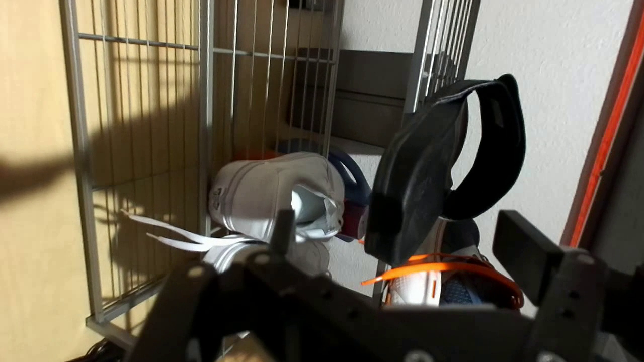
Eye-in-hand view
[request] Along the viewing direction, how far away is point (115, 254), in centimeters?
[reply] 56 centimeters
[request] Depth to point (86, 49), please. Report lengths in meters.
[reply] 0.46 meters
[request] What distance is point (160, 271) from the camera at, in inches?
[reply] 25 inches
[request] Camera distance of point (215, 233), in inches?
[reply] 16 inches
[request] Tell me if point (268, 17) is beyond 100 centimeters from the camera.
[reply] No
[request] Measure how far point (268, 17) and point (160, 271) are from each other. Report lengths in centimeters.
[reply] 54 centimeters
